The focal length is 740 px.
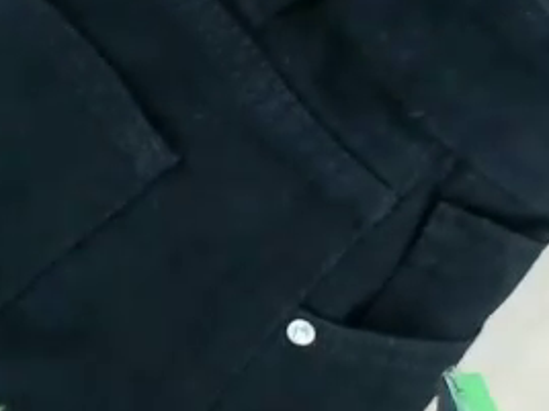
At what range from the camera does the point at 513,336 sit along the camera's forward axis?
253mm

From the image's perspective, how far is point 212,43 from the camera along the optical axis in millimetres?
176

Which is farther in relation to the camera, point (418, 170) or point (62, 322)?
point (62, 322)

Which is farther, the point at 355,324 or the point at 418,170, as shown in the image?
the point at 355,324

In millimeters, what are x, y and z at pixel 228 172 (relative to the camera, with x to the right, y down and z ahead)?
(-12, -8, 187)

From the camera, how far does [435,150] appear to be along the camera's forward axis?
0.18 metres

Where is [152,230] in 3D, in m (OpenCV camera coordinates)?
(-0.032, 0.006, 0.194)

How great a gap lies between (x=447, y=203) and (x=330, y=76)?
0.04 metres

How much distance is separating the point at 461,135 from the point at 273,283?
0.207 feet

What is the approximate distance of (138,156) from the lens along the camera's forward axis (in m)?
0.19

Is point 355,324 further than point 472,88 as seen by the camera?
Yes

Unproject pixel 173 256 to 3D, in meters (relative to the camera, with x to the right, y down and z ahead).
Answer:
(-0.027, 0.014, 0.196)

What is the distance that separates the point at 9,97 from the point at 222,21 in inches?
2.33

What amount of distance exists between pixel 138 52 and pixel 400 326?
0.10 metres

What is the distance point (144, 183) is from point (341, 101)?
0.05 metres

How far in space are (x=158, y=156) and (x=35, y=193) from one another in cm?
3.5

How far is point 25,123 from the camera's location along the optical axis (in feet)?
0.61

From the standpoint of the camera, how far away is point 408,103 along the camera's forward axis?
6.84 inches

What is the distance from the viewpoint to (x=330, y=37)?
172 millimetres

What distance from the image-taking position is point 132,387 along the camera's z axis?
0.21m

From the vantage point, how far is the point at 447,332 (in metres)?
0.20
